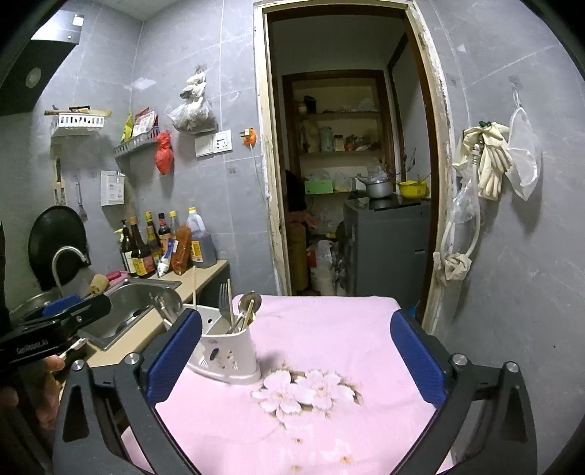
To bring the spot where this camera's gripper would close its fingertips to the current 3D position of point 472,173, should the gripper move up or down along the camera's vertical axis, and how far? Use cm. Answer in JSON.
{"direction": "up", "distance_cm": 27.7}

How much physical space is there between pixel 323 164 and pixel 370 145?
48.7cm

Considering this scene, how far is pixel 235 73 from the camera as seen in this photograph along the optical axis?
2.282ft

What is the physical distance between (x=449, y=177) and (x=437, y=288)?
1.610 feet

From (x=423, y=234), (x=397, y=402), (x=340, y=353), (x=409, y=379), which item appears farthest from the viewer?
(x=423, y=234)

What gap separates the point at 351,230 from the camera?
4.458 ft

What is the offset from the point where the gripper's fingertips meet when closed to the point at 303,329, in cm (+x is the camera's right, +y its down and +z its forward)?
(2.1, 15.5, 36.1)

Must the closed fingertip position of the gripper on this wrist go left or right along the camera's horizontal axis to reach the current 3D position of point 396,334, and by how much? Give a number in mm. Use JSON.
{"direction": "right", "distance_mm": 52}

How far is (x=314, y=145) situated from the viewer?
6.333 ft

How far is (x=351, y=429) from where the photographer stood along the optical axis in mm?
240

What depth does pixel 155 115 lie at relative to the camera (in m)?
0.770

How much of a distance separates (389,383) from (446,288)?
0.726m

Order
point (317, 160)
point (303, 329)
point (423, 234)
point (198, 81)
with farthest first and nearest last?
1. point (317, 160)
2. point (423, 234)
3. point (198, 81)
4. point (303, 329)

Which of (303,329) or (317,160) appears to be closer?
(303,329)

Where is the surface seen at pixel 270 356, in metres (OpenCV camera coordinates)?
(-0.047, 0.225, 0.417)

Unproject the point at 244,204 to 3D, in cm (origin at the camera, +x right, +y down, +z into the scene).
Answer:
(-19.9, -16.7, 87.1)

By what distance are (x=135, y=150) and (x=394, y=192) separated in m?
1.592

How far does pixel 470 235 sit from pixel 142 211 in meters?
1.498

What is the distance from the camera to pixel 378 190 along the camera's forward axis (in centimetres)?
139.3

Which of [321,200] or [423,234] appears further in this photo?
[321,200]

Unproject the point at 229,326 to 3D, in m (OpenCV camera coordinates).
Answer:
(-0.116, 0.144, 0.376)

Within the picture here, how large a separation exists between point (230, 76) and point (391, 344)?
3.488ft

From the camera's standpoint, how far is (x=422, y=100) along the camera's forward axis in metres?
1.012

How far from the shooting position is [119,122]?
0.749m

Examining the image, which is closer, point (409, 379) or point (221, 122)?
point (409, 379)

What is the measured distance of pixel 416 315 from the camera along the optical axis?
108.0cm

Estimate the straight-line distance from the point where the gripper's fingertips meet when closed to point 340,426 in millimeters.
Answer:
269
